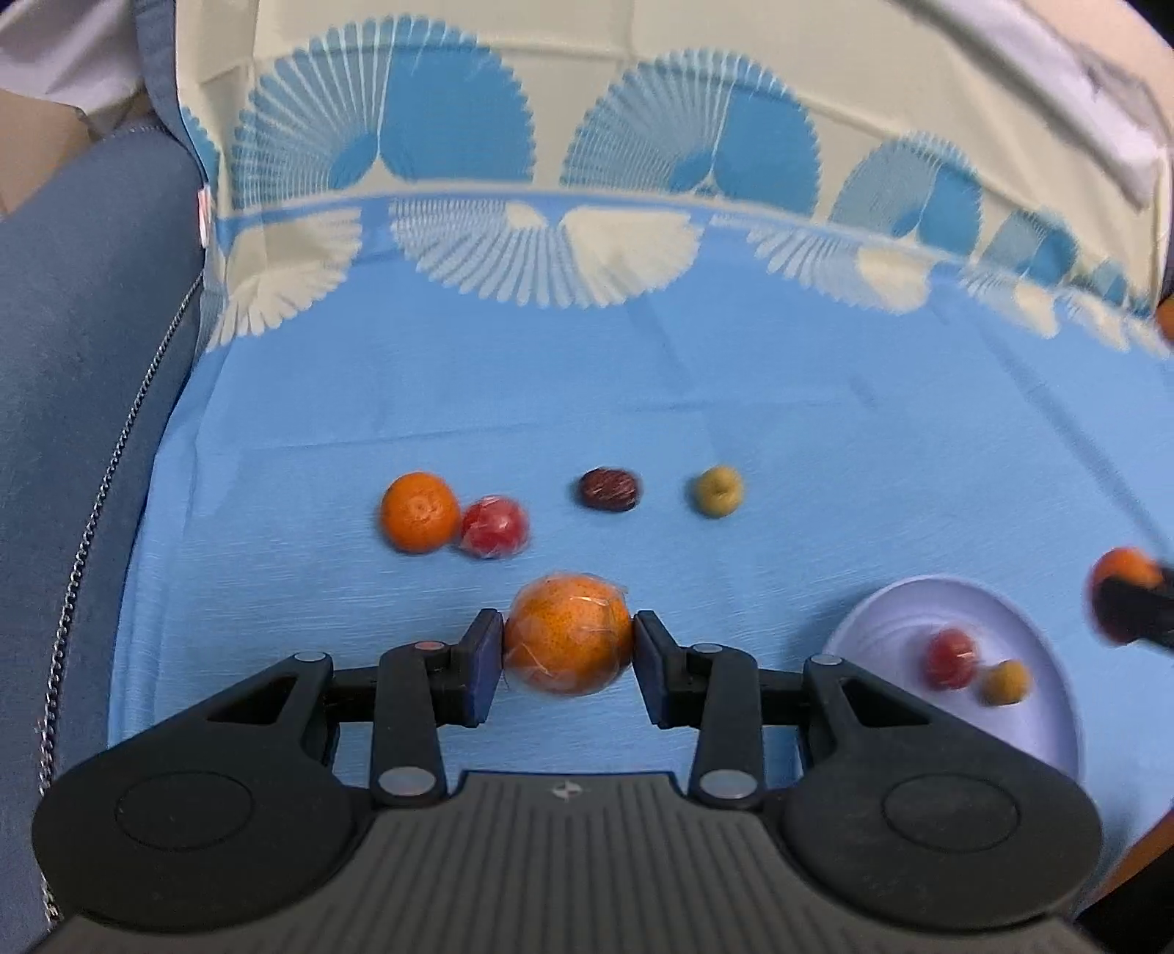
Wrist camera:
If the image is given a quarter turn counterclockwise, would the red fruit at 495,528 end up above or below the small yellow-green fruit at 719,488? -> below
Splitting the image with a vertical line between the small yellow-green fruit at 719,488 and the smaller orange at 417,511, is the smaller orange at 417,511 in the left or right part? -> left
